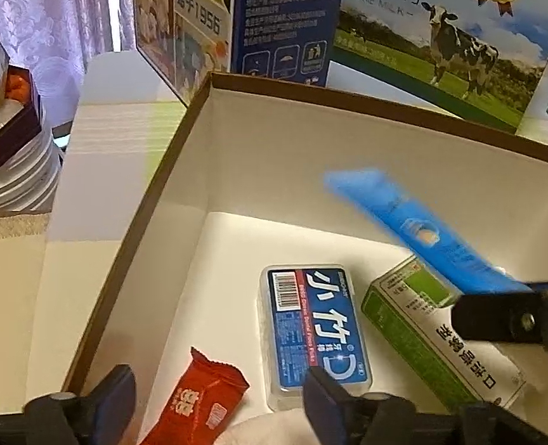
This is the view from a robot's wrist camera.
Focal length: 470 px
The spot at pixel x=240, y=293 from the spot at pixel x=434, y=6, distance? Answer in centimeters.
34.5 cm
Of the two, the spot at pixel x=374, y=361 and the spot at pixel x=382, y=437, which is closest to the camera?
The spot at pixel x=382, y=437
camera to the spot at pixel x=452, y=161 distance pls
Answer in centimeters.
28.4 cm
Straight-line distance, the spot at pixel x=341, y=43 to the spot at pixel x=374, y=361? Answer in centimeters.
36.8 cm
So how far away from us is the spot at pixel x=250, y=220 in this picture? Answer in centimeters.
34.5 cm
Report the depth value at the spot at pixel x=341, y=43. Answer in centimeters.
50.9 cm
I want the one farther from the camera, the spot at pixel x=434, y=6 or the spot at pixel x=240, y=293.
The spot at pixel x=434, y=6
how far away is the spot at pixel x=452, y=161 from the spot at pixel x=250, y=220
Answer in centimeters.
14.9 cm
